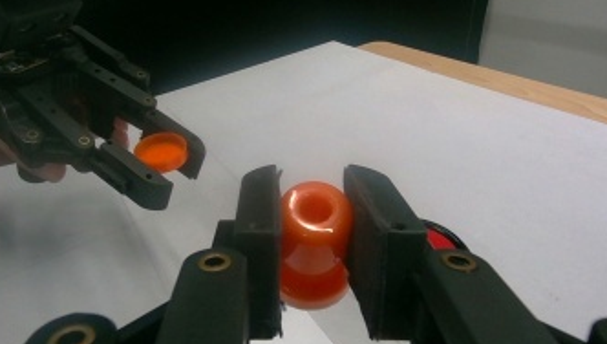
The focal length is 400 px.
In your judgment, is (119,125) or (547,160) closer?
(119,125)

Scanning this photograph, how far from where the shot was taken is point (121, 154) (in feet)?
0.610

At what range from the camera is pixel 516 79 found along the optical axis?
513mm

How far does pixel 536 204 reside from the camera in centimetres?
29.0

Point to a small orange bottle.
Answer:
[315, 236]

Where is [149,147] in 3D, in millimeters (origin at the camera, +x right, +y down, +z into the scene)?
(-81, -13, 204)

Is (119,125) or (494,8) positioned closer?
(119,125)

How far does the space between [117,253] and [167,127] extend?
12.1 centimetres

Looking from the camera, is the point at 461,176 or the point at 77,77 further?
the point at 461,176

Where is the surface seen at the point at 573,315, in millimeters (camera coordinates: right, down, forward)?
(141, 75, 215)

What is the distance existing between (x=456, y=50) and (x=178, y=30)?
116.5cm

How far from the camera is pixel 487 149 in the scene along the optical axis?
0.354m

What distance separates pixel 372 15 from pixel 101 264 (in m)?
1.174

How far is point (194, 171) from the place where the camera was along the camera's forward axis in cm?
21.2

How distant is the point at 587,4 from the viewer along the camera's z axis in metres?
1.430

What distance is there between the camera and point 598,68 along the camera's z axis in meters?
1.489

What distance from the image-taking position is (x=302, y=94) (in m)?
0.483

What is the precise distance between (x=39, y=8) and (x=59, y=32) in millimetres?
31
